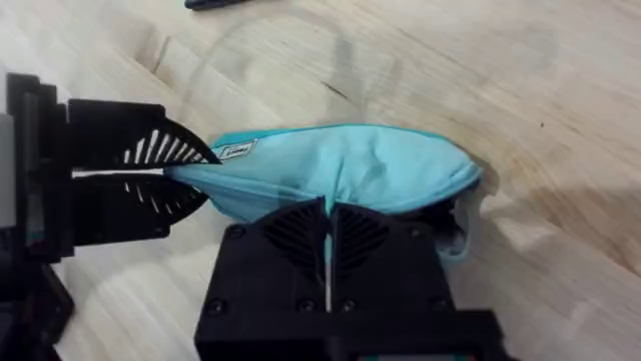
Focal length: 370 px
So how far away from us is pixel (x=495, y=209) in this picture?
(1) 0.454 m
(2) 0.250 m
(2)
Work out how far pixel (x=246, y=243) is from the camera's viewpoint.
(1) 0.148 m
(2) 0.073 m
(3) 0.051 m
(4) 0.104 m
(1)
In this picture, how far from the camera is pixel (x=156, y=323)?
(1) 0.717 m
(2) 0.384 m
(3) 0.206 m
(2)
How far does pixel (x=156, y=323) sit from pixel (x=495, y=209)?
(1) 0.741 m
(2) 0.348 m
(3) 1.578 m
(2)
